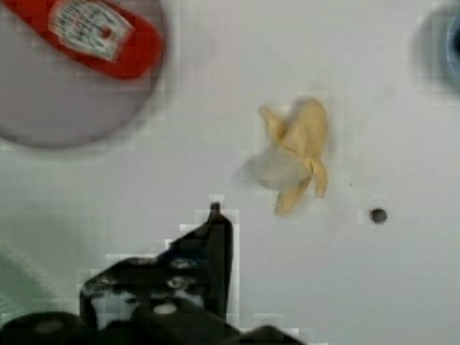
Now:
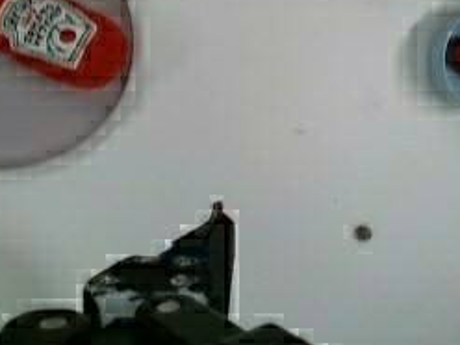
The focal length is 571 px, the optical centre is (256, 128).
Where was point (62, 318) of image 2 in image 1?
on the gripper
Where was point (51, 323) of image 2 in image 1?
on the gripper
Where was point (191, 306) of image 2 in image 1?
on the gripper
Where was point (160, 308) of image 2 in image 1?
on the gripper
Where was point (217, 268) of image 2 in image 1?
on the gripper
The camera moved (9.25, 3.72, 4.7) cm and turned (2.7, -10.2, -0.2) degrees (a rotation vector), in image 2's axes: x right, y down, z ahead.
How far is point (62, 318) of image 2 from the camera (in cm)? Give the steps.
Same point in image 1: it moves with the camera, so can't triangulate
Estimated depth ≈ 9.5 cm
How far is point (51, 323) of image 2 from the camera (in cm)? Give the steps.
Same point in image 1: it moves with the camera, so can't triangulate
Estimated depth ≈ 9.3 cm
